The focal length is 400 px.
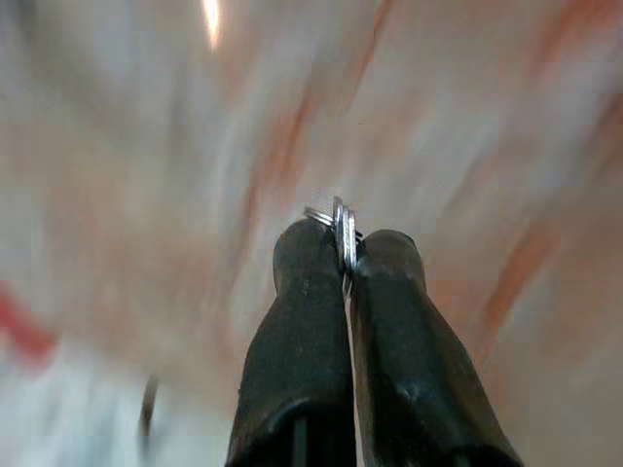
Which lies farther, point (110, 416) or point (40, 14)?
point (110, 416)

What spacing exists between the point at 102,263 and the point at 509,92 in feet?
1.245

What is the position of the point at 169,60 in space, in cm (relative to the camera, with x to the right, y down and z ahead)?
(-7.1, -8.4, 19.2)

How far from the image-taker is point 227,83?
186 millimetres

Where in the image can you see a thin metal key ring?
(341, 226)

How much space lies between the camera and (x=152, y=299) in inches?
15.21

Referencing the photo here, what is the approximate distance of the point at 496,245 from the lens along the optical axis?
179 millimetres

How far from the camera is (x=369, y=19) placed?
0.142 m

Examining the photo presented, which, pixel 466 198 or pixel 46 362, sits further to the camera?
pixel 46 362

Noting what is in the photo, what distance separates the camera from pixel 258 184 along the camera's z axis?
0.219 meters

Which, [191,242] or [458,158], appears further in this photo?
[191,242]

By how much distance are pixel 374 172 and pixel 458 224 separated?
0.046 m

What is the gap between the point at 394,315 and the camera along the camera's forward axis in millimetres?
63

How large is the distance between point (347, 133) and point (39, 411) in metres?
1.036

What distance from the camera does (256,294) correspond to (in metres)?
0.293

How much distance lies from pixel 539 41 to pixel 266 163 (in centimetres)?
13.1

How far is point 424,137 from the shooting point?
0.529ft

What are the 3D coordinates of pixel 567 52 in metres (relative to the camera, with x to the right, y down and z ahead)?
(0.080, -0.057, 0.123)
